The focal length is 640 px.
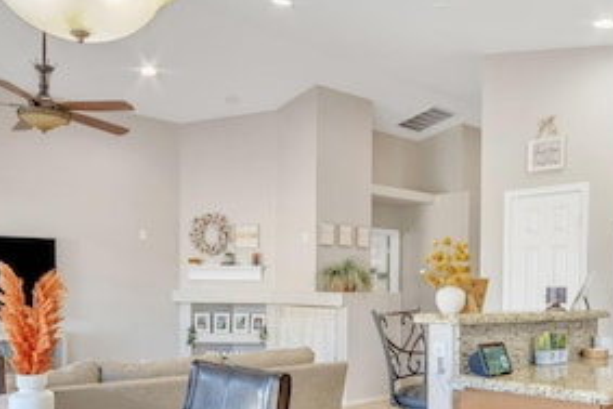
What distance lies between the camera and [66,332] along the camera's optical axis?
682 centimetres

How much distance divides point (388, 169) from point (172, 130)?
281 cm

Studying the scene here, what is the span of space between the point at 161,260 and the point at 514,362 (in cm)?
566

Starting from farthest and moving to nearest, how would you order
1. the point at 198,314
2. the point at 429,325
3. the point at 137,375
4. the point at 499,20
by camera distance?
1. the point at 198,314
2. the point at 499,20
3. the point at 137,375
4. the point at 429,325

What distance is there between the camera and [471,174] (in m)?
8.67

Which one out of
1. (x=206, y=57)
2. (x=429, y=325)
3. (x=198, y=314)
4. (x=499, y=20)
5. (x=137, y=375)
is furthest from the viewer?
(x=198, y=314)

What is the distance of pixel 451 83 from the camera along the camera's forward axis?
6.54 meters

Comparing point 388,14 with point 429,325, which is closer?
point 429,325

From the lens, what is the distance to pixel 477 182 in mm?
8787

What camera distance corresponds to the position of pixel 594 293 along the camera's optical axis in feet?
15.5

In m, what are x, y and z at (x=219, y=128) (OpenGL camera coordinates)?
(-1.02, 0.86, -7.95)

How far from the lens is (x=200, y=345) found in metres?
7.67

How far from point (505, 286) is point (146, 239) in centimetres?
435

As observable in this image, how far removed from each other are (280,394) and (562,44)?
13.2ft

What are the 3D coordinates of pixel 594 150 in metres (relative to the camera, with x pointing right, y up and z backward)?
(2.17, 0.39, -4.83)

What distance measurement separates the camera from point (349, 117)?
7413mm

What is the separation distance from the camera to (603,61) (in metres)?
4.87

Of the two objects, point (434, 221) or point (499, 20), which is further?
point (434, 221)

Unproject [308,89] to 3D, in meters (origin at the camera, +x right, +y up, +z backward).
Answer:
(0.04, 1.20, -7.18)

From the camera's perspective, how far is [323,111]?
715cm

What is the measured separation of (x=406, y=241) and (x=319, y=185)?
2.40m

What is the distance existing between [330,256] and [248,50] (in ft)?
7.46

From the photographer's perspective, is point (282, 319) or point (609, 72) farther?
point (282, 319)
